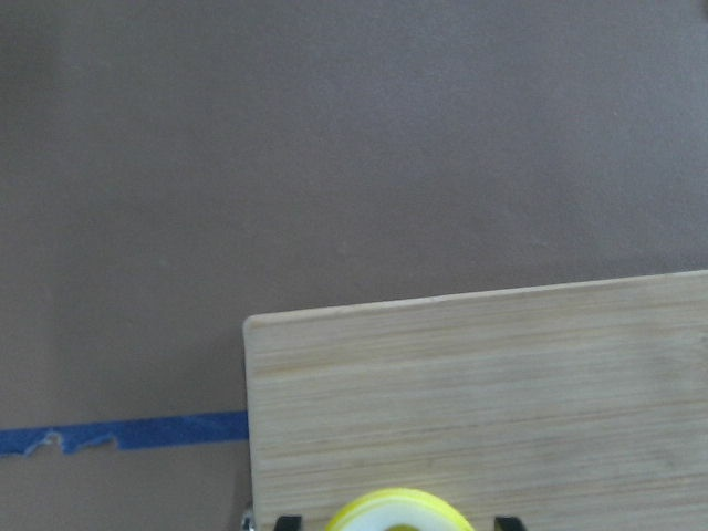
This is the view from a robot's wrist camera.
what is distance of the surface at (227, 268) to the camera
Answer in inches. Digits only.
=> 7.5
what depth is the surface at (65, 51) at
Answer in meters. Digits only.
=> 0.205
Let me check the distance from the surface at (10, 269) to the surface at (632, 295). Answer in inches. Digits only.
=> 8.8
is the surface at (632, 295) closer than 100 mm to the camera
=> No
